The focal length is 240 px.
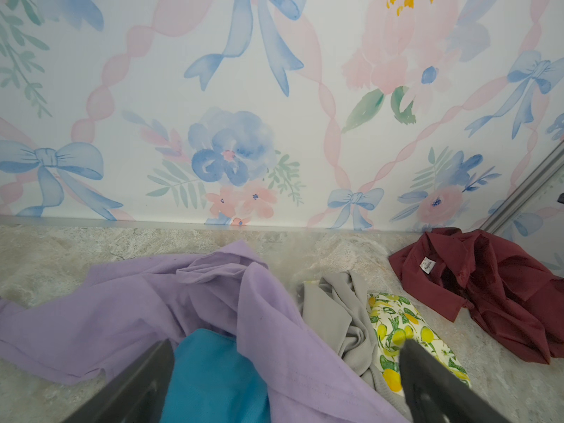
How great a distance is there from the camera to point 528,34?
1.358 feet

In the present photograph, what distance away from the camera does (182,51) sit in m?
0.329

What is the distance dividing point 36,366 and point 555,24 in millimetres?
880

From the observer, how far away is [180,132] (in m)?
0.389

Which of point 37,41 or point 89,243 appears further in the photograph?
point 89,243

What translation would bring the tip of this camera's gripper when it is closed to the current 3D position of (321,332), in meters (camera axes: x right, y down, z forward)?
(0.046, 0.079, 0.180)

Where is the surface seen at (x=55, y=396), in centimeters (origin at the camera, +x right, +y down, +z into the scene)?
(-23.5, 17.9, 24.4)

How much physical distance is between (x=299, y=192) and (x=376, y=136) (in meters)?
0.187

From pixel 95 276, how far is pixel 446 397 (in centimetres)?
41.0

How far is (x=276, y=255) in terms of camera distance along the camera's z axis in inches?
18.29

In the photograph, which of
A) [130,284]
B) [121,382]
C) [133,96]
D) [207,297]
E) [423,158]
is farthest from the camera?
[423,158]

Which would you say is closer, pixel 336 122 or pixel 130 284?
pixel 130 284

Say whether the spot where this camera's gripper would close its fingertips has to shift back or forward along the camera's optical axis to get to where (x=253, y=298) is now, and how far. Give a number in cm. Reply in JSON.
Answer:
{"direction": "forward", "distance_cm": 12.4}

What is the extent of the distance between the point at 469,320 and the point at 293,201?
42.5cm

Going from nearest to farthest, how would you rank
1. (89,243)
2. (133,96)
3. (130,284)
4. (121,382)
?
(121,382) → (130,284) → (133,96) → (89,243)

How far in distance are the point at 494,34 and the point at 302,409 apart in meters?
0.593

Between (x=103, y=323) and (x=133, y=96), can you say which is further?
(x=133, y=96)

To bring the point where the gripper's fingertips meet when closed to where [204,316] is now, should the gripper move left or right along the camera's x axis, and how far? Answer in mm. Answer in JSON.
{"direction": "left", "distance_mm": 92}

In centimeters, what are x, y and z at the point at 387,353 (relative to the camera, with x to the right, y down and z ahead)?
(13.8, 17.4, 30.4)

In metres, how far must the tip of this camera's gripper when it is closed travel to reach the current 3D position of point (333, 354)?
0.166

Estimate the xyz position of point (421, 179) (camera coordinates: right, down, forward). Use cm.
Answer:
(34.1, -7.1, 57.1)

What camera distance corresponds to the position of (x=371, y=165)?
1.679ft

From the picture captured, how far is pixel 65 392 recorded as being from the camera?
24.8 centimetres

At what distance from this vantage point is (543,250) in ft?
2.038

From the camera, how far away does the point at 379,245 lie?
57.0 cm

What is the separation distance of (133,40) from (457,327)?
68.6 cm

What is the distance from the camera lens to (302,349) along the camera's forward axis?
0.208 metres
